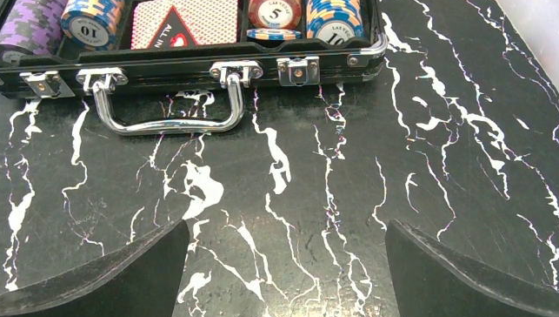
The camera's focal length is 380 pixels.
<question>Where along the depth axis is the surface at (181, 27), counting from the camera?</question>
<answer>approximately 0.295 m</answer>
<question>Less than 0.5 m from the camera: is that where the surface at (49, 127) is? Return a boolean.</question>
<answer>true</answer>
